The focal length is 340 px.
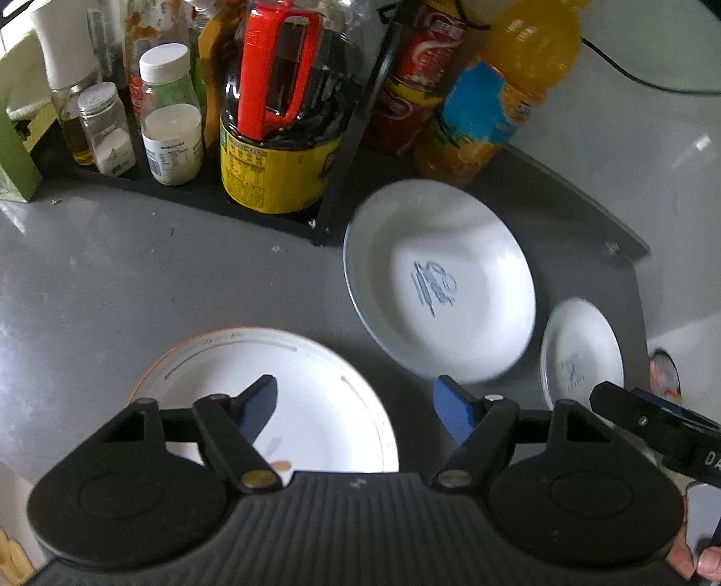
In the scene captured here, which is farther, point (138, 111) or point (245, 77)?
point (138, 111)

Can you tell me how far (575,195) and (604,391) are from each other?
1.356 feet

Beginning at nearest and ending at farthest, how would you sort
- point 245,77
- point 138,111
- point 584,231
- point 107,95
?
point 245,77
point 107,95
point 138,111
point 584,231

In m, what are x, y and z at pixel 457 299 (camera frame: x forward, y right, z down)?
(0.322, 0.099, 0.001)

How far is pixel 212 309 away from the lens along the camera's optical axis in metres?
0.259

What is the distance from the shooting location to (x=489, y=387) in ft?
1.004

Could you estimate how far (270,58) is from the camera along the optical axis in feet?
0.472

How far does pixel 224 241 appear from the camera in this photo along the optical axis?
281 mm

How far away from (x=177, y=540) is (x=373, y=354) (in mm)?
252

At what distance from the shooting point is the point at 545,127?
33.9 centimetres

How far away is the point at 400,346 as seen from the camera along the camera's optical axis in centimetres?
26.6

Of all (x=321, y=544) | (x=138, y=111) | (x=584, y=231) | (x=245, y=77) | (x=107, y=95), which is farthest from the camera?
(x=584, y=231)

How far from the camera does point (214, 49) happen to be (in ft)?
0.597

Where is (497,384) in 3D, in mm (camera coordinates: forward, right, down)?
(310, 142, 86)

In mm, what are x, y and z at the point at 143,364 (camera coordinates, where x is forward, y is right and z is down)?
(226, -170, 52)

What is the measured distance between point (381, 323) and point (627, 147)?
42.0cm

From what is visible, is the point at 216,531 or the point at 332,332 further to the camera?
the point at 332,332

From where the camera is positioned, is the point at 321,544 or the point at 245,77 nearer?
the point at 321,544

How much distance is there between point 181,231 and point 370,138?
22.9 cm

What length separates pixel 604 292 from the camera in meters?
0.425

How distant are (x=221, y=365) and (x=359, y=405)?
10.5 cm

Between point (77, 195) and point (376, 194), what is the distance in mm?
314

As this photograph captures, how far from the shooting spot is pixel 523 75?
0.710ft
